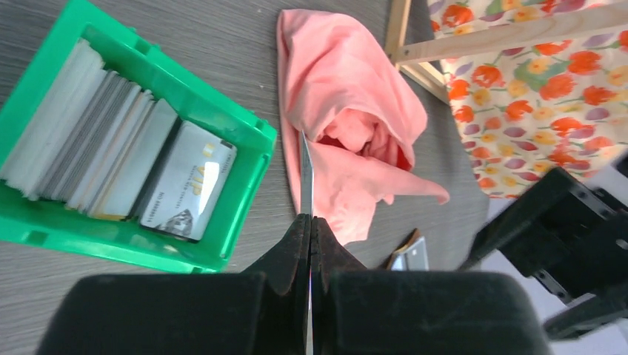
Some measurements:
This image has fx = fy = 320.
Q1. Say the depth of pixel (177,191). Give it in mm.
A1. 260 mm

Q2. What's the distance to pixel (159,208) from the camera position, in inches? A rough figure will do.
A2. 10 in

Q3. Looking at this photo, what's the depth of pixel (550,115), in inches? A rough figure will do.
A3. 19 in

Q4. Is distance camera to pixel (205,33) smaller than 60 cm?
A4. yep

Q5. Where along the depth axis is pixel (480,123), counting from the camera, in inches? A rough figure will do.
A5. 21 in

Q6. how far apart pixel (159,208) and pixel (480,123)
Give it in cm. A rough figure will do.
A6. 51 cm

